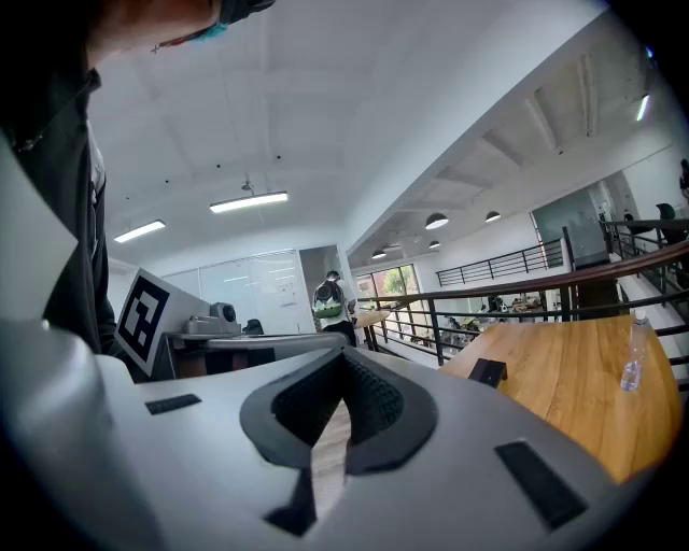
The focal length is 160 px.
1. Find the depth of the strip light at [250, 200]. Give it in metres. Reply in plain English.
Relative to the camera, the strip light at [250, 200] sits at a depth of 2.09 metres.
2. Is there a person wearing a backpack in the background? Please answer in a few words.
Yes, there is.
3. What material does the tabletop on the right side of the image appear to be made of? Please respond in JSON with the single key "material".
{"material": "wood"}
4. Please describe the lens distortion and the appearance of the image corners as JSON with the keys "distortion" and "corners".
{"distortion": "strong wide-angle fisheye curvature", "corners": "darkened"}
